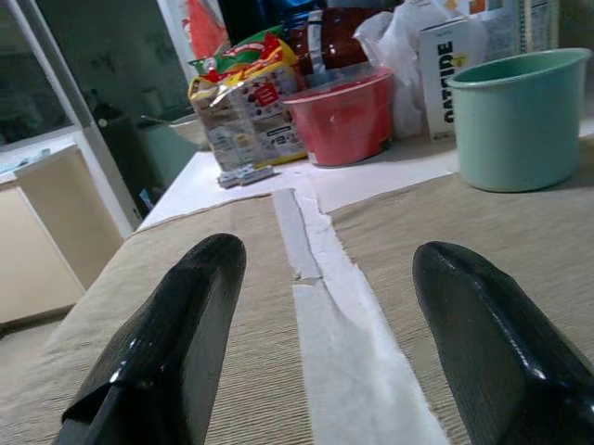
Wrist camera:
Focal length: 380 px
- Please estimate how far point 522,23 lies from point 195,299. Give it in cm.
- 43.3 cm
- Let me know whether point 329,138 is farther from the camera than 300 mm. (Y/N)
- Y
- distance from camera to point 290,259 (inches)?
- 10.2 in
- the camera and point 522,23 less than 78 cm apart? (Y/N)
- Y
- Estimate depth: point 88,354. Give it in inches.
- 8.5 in
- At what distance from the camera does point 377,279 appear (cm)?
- 21.1 cm
